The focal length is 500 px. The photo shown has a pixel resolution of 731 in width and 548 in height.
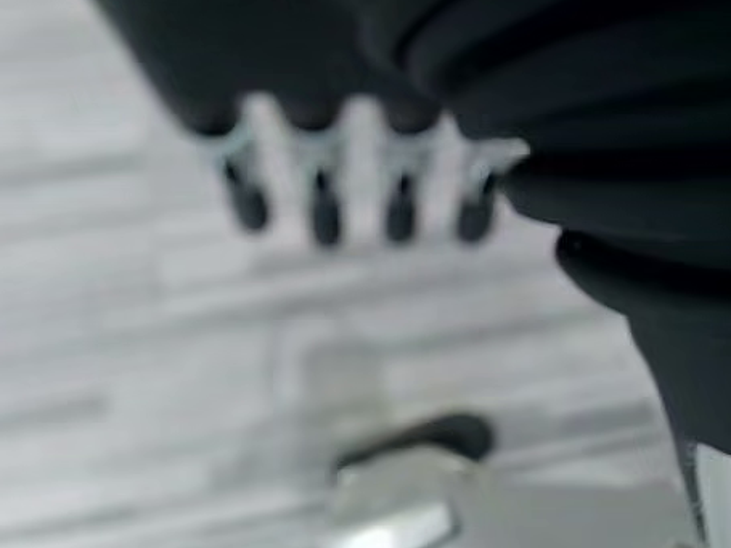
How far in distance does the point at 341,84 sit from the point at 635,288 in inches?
3.00

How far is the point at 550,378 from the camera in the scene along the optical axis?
57.1cm

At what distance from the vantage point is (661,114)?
84 millimetres

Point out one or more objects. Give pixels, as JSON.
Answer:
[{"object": "floor", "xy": [21, 310]}]

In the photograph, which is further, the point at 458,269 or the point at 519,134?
the point at 458,269

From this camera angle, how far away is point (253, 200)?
16.3 centimetres

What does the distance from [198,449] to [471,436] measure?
30.8cm

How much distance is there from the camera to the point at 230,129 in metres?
0.13

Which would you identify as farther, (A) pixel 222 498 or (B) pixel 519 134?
(A) pixel 222 498

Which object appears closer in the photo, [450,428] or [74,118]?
[450,428]

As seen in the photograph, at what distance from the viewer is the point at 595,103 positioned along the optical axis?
8.8cm

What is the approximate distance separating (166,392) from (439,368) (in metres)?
0.31

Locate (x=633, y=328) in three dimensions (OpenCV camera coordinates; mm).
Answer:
(57, 12, 104)

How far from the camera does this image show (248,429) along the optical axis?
559 millimetres

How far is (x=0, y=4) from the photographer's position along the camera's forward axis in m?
0.69

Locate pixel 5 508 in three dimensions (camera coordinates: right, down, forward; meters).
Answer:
(-0.392, 0.257, 0.545)

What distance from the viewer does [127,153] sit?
0.64 meters

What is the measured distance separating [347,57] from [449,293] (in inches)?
19.79
